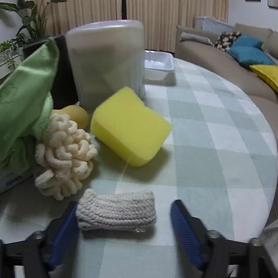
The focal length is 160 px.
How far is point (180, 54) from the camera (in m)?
1.50
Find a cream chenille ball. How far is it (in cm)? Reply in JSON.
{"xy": [65, 153], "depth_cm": 10.4}
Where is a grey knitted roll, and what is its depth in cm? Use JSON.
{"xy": [117, 212], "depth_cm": 10.0}
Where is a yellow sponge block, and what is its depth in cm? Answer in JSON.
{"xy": [129, 130], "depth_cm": 13.1}
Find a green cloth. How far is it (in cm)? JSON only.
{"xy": [17, 104], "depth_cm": 7.6}
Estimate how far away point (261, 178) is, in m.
0.13
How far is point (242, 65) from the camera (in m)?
0.74
